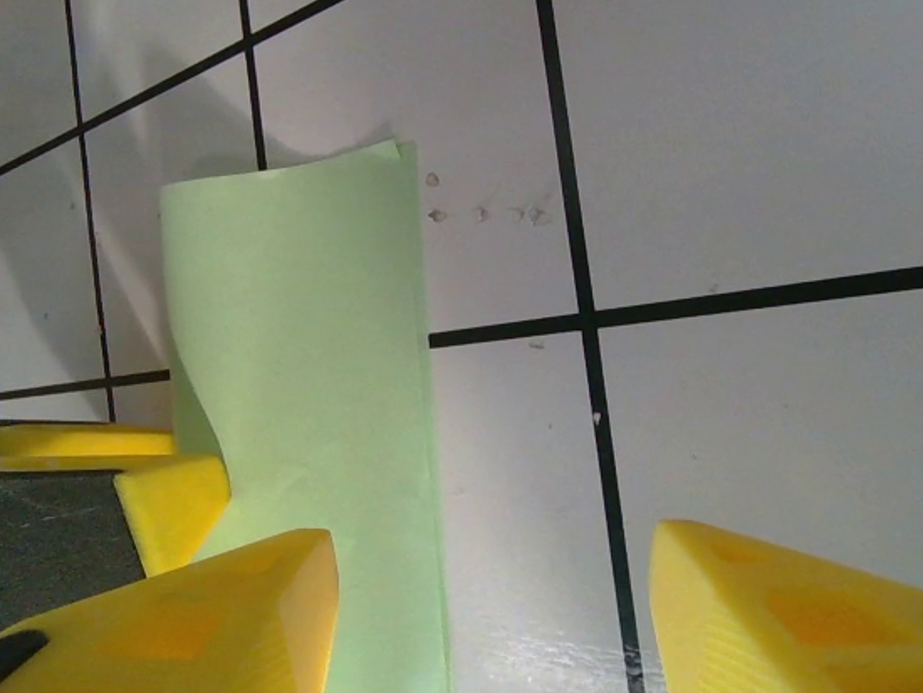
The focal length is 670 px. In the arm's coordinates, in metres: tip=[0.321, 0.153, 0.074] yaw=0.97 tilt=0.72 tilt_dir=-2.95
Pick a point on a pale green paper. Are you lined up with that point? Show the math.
Pale green paper: pixel (294, 265)
Where the gripper would land if lowered vertically: (638, 473)
Offset right in the image ≈ -0.104 m
Offset up in the image ≈ 0.052 m
Image right, in the arm's axes = (cos(yaw), sin(yaw)) = (cos(0.97), sin(0.97)) = (0.565, 0.825)
Image up, in the arm's axes = (-sin(yaw), cos(yaw)) = (-0.825, 0.565)
Move = offset right × image right + offset up × image up = -0.104 × (0.565, 0.825) + 0.052 × (-0.825, 0.565) = (-0.102, -0.056) m
Goal = tip + move = (0.321, 0.153) + (-0.102, -0.056) = (0.219, 0.097) m
Distance to move = √((-0.102)² + (-0.056)²) = 0.116 m
Lined up (within 0.02 m)? 0.116 ≥ 0.02, so no
